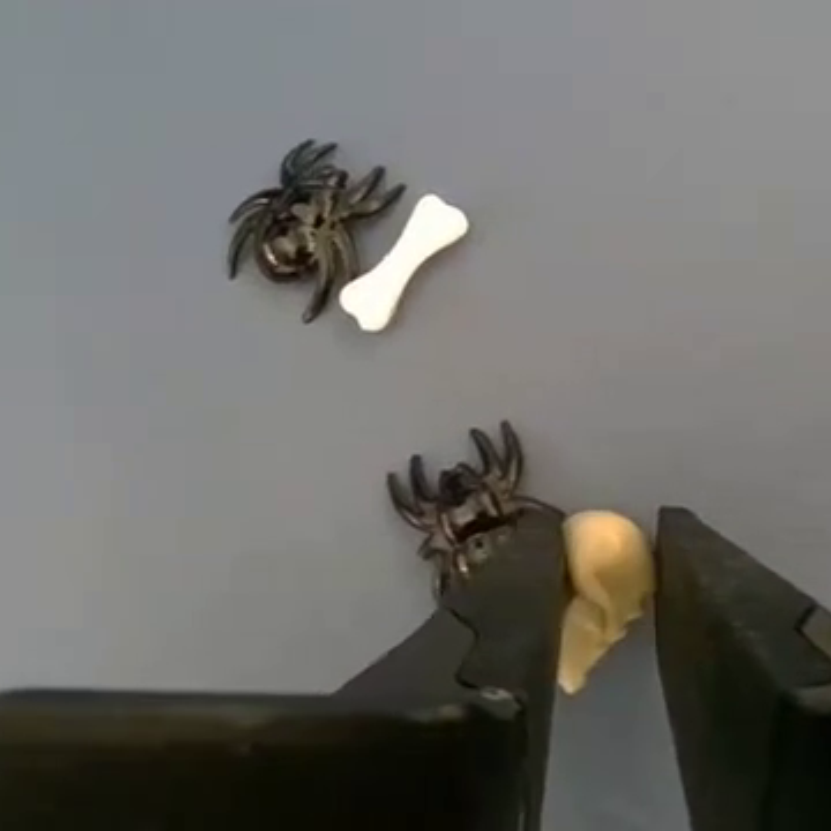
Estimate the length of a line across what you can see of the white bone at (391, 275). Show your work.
Physical size ≈ 2.5 cm
Edges: (354, 318), (451, 206)
Size in pixels = sqrt((451 - 354)^2 + (318 - 206)^2) = 148 px
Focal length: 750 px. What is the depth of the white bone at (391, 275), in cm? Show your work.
Depth = focal length * physical size / size in pixels = 750 * 2.5 / 148 = 12.7 cm
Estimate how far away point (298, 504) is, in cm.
12.3
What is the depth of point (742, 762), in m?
0.064
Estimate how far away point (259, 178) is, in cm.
13.6
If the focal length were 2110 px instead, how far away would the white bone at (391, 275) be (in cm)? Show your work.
Depth = focal length * physical size / size in pixels = 2110 * 2.5 / 148 = 35.6 cm
